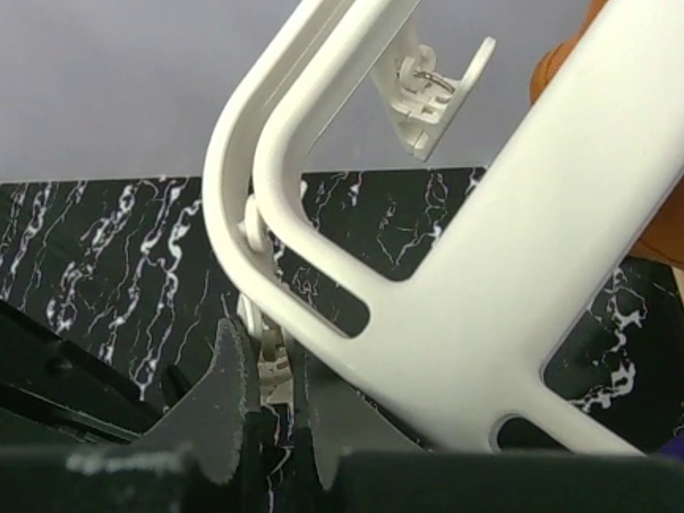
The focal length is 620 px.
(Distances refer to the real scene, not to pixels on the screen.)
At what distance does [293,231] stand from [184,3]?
44.7 centimetres

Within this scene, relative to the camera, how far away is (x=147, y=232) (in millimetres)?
750

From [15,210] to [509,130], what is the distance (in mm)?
694

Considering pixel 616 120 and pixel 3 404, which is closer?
pixel 616 120

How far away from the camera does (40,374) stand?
213mm

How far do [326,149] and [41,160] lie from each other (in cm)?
41.5

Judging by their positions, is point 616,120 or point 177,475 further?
point 616,120

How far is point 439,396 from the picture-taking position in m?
0.11

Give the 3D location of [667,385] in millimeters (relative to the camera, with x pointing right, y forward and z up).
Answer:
(246, 490, -99)

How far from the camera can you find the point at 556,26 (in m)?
0.46

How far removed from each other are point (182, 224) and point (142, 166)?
0.340 ft

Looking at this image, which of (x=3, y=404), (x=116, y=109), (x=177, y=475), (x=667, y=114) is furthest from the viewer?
(x=116, y=109)

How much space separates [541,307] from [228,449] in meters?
0.06

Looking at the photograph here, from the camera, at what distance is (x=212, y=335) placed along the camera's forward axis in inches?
25.54

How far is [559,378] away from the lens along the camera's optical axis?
1.696 ft

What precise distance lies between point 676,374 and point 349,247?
1.004 ft

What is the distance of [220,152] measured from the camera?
0.12 meters

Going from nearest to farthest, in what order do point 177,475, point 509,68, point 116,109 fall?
1. point 177,475
2. point 509,68
3. point 116,109

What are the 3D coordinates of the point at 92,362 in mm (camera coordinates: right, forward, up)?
(-95, 228, -40)

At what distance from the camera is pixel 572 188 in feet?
0.36

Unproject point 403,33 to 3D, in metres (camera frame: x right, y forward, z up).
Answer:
(0.015, 0.151, 0.054)

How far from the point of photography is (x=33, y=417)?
0.685ft

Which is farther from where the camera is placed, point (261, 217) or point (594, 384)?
point (594, 384)
